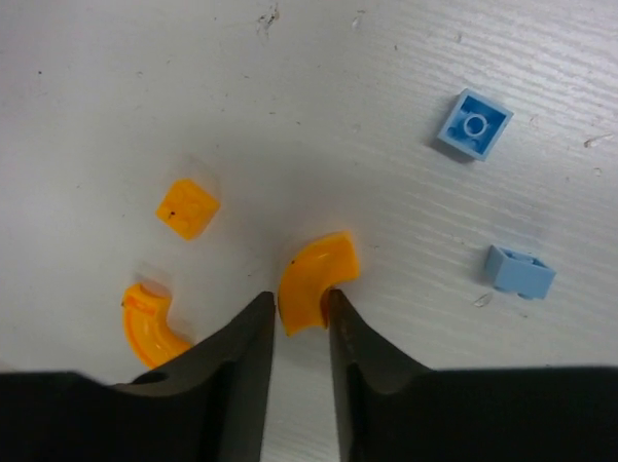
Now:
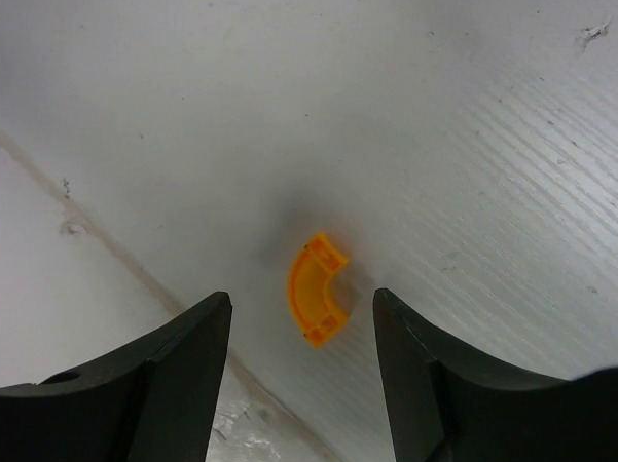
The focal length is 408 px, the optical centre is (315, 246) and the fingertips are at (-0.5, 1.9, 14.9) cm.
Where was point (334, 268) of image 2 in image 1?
[153, 313]
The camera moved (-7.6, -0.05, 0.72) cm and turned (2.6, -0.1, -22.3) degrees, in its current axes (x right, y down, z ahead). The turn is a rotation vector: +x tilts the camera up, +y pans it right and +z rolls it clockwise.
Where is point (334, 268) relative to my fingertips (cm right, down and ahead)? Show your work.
Match in image 1: (153, 313)
Lens distortion: small
Without the rotation = (153, 313) rotated by (-2.6, 0.1, 22.3) degrees = (136, 265)
Disparity in x = 136 - 334 = -198 px
Pixels from centre = 136 - 315 = -179 px
Depth = (focal length · move right - pixels from centre · move ahead) / disparity = (408 · (-7.6) - (-179) · 0.72) / (-198) = (-3100.8 - (-128.88)) / (-198) = -2971.92 / (-198) = 15.0 cm
Right of the camera = (x - centre x) · depth / focal length = (334 - 315) · 15.0 / 408 = 0.7 cm
Down from the camera = (y - centre y) · depth / focal length = (268 - 246) · 15.0 / 408 = 0.8 cm
Offset = (right, down, depth) - fingertips = (0.7, 0.8, 15.0) - (-0.5, 1.9, 14.9) = (1.2, -1.1, 0.1) cm
Between the fingers? maybe
